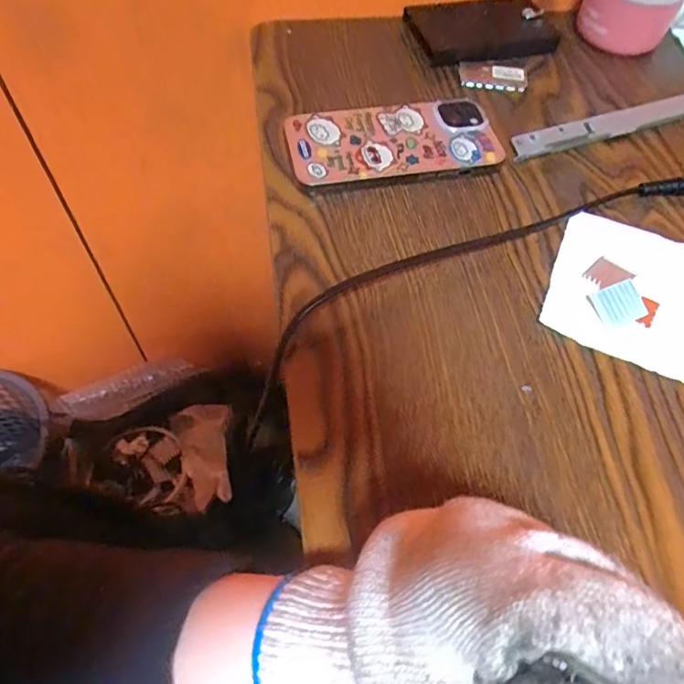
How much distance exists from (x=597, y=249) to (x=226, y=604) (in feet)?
0.905

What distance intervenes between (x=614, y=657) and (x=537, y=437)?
0.154 meters

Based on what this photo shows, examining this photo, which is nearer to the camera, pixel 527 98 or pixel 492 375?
pixel 492 375

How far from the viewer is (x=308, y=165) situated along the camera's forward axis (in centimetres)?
33.3

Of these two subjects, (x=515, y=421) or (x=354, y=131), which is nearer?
(x=515, y=421)

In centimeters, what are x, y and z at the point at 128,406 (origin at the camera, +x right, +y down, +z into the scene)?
(-32.8, 9.9, 83.1)

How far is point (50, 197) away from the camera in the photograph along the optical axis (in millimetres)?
718

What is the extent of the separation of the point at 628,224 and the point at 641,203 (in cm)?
2.2

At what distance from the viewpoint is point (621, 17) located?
1.285 feet

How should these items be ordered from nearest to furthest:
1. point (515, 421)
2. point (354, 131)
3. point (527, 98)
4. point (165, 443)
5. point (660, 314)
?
1. point (515, 421)
2. point (660, 314)
3. point (354, 131)
4. point (527, 98)
5. point (165, 443)

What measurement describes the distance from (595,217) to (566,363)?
0.108 meters

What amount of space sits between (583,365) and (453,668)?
19.2cm

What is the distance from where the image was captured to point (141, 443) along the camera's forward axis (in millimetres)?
802

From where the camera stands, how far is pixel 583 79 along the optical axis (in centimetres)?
41.1

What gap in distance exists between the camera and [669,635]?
0.120 metres

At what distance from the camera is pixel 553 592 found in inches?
4.89

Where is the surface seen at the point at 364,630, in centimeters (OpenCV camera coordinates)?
(0.6, 8.1, 15.1)

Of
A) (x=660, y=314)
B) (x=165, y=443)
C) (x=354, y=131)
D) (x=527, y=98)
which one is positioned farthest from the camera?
(x=165, y=443)

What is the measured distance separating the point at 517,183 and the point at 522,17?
163mm

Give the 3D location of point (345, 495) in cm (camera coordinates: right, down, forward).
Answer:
(0.1, 7.1, 25.0)

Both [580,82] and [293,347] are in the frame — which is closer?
[293,347]

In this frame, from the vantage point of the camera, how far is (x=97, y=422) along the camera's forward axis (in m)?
0.816

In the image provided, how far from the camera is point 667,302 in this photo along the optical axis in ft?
1.000
